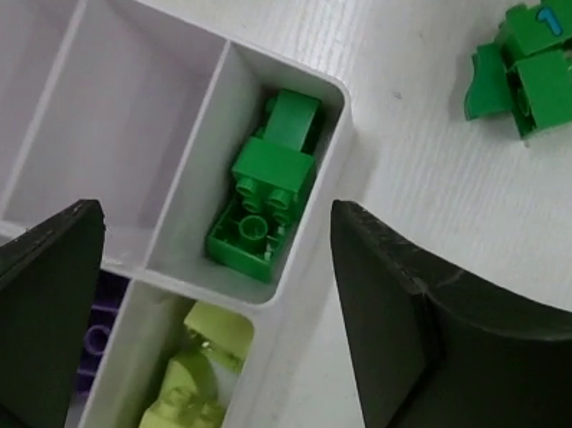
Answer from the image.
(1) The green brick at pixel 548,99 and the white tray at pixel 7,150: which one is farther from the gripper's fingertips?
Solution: The green brick
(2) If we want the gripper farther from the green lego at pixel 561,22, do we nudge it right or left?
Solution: Left
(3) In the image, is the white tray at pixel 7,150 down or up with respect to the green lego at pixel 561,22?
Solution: Down
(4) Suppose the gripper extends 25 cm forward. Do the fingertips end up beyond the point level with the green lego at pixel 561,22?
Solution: Yes
